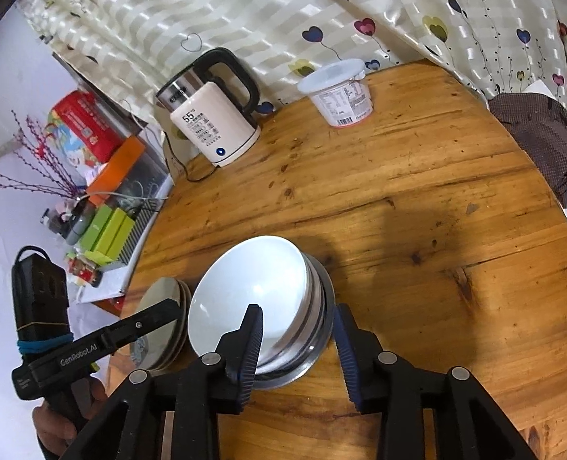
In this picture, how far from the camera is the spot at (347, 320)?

10 cm.

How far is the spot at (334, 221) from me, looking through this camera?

27 cm.

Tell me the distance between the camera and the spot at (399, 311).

18 cm.

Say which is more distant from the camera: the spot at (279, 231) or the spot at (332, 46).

The spot at (332, 46).

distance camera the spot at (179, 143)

71 cm.

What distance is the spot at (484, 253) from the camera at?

16 cm.

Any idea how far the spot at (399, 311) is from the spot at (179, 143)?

77 cm.

